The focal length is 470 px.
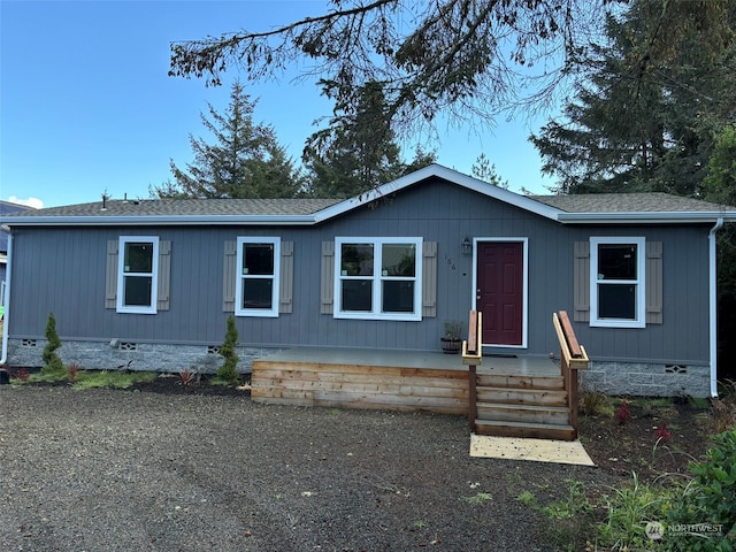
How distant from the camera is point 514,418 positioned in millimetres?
5121

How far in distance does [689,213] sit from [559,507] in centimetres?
531

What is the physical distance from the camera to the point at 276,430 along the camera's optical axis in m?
4.97

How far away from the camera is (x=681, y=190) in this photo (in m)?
13.6

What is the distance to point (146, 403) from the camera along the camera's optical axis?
6199 mm

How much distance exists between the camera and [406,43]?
14.3 feet

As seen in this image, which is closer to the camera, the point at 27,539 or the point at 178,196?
the point at 27,539

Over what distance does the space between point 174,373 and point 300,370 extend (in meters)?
3.19

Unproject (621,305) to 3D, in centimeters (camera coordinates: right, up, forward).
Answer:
(379, -44, 701)

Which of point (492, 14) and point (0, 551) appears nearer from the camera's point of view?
point (0, 551)

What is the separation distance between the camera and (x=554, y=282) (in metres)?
7.18

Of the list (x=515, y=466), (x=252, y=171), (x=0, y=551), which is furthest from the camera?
(x=252, y=171)

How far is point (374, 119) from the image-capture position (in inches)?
158

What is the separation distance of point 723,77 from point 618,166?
10.7 metres

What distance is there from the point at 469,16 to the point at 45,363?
843 centimetres

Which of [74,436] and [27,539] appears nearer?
[27,539]

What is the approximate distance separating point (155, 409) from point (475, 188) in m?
5.50

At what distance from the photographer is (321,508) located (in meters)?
3.09

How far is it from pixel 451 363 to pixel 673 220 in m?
3.78

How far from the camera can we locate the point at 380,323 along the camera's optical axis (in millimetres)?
7656

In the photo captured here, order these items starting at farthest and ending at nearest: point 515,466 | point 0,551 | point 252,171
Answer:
point 252,171
point 515,466
point 0,551

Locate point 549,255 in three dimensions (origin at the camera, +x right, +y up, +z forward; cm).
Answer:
(279, 31, 722)

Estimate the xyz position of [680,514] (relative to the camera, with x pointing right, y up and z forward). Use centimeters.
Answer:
(144, -110, 216)
